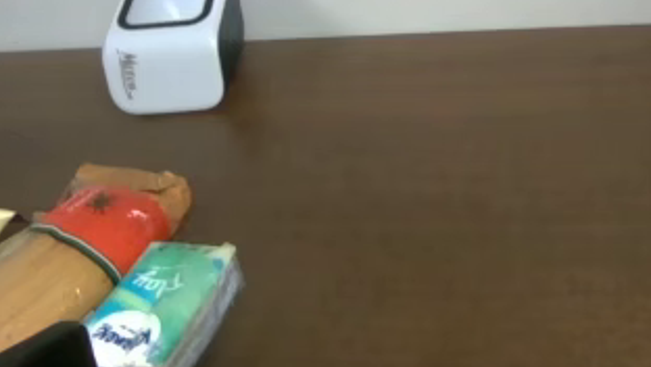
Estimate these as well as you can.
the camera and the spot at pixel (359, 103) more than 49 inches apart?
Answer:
No
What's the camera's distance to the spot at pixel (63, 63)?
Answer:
I'd say 26.8 inches.
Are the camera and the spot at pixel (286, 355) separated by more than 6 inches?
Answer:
Yes
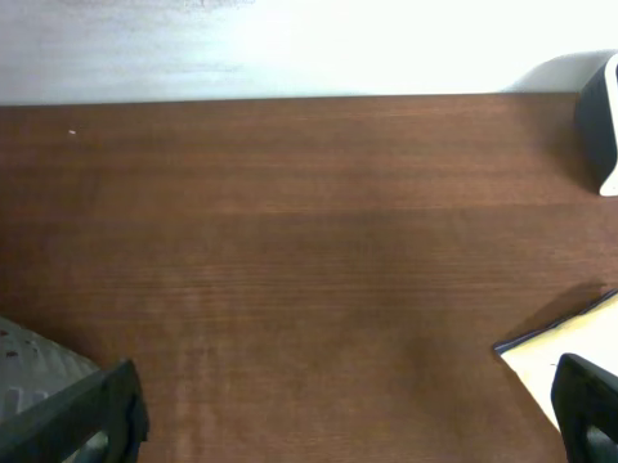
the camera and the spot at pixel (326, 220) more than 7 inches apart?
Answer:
Yes
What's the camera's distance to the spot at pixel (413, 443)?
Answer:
I'd say 13.3 inches.
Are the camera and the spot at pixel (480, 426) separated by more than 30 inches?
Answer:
No
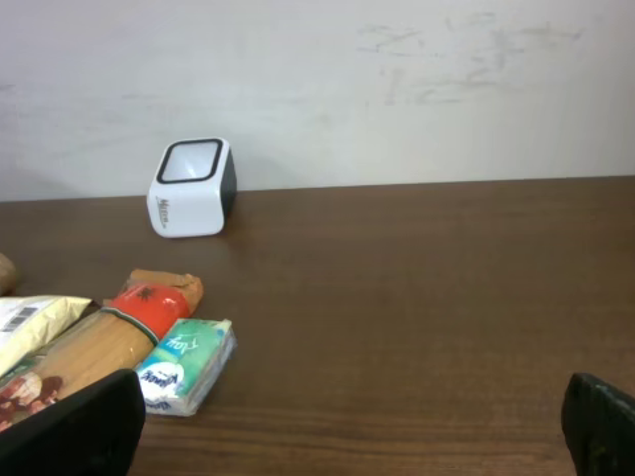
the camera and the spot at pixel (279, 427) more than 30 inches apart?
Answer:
No
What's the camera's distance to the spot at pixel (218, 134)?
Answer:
I'd say 24.7 inches.
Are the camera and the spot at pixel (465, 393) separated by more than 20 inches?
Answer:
No
